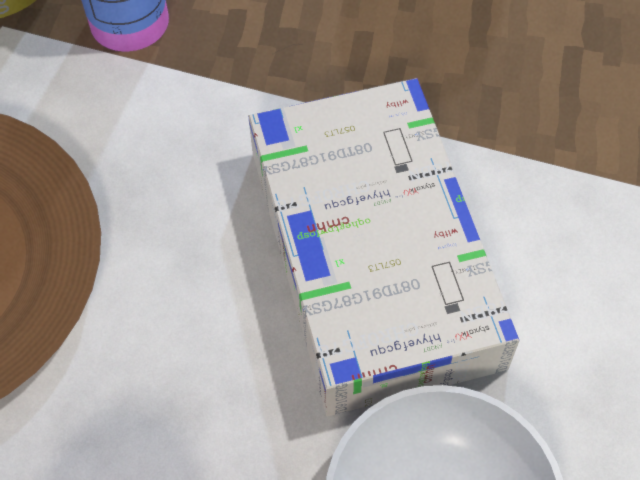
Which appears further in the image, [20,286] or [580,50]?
[580,50]

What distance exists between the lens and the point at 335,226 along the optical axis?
0.51m

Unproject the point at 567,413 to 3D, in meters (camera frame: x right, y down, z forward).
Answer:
(0.119, 0.084, 0.500)

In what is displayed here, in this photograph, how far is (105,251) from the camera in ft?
1.79

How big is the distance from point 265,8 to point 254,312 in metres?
0.20

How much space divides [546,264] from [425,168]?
0.270ft

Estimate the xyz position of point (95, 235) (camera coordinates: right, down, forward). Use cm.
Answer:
(-11.6, -0.2, 53.5)

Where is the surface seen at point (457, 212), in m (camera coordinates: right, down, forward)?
(0.068, -0.014, 0.513)

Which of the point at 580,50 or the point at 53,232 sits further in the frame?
the point at 580,50

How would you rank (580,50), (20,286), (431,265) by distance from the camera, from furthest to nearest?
1. (580,50)
2. (20,286)
3. (431,265)

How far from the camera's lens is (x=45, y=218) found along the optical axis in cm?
54.6

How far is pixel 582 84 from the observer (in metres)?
0.60

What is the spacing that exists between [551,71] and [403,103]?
0.11m

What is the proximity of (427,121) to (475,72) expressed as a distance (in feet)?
0.26

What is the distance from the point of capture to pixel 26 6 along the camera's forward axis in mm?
623

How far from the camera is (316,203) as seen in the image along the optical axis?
51.6cm

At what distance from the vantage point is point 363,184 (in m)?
0.52

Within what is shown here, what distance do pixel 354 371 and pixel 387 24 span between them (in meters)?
0.24

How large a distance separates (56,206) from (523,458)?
0.27 metres

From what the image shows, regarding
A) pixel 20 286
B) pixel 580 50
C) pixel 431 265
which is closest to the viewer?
pixel 431 265

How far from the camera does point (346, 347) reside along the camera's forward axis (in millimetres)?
478

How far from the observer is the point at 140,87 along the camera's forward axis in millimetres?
600

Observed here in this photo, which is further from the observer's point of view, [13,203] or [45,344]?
[13,203]
